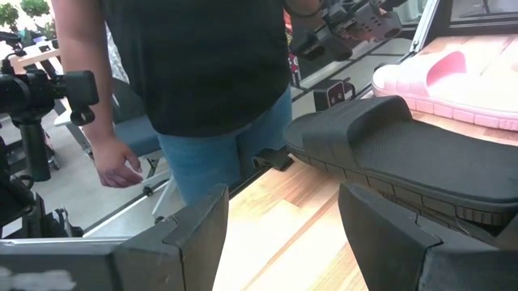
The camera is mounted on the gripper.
[request] If the jaws kept going straight ahead, would they pass within 2 inches of the black shirt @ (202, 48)?
[a] Yes
[b] No
[reply] [b] No
[request] Where's the pink slide @ (447, 91) relative to the claw, left or right?
[a] right
[b] left
[reply] [a] right
[request] Along the line the hand is pointing, how far ahead of the fingertips does the black slide @ (447, 172) lie?
[a] 5 inches
[b] 4 inches
[reply] [b] 4 inches
[request] In image terms, is the black slide @ (447, 172) left of the end effector?
[a] Yes
[b] No
[reply] [b] No
[request] If the hand keeps moving straight where it points, how far until the fingertips are level with the black shirt?
[a] 4 inches
[b] 2 inches
[c] 7 inches
[d] 15 inches
[reply] [d] 15 inches
